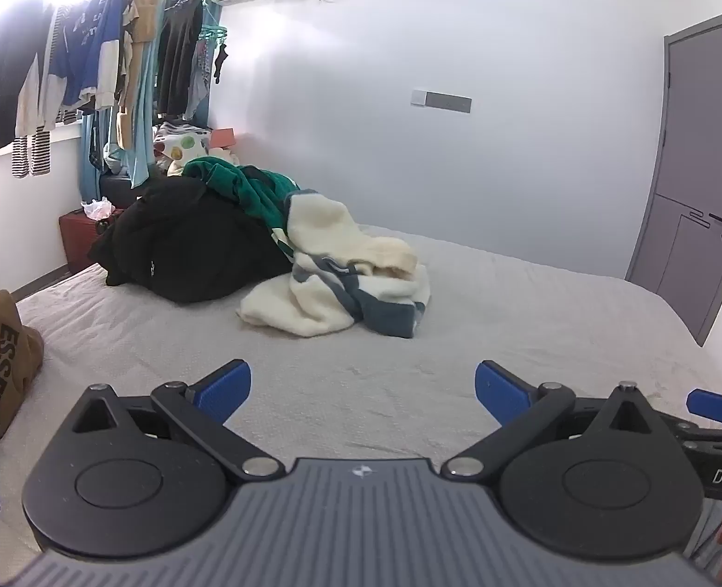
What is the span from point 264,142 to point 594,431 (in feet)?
8.139

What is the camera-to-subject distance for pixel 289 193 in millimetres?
749

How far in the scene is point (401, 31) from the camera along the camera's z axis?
1642 millimetres

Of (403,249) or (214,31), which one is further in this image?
(214,31)

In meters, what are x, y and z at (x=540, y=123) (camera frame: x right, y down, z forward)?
(1.050, -0.988, 1.630)

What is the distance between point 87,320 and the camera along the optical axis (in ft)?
1.795

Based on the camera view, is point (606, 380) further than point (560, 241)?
No

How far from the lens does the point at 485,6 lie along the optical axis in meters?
1.416

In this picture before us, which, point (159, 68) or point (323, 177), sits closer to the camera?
point (159, 68)

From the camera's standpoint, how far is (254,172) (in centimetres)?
71.4

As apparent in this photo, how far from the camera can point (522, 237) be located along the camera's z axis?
1.919 metres

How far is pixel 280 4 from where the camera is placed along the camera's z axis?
67.97 inches

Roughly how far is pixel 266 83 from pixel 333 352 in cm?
217.7

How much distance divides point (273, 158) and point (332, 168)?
44.7 cm

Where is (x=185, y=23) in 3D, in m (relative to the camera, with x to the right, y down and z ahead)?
(-0.976, -1.478, 1.264)

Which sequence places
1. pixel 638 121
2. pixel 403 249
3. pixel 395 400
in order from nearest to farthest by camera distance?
pixel 395 400
pixel 403 249
pixel 638 121

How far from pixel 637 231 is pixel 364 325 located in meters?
2.034

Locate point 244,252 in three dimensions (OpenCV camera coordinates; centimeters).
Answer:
(-23.9, -8.4, 67.6)

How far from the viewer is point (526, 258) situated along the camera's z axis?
1.955 m

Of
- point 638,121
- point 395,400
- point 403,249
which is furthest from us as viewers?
point 638,121

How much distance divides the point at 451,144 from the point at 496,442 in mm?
2073

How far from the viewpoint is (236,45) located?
1923mm

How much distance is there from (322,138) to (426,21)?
1037 millimetres
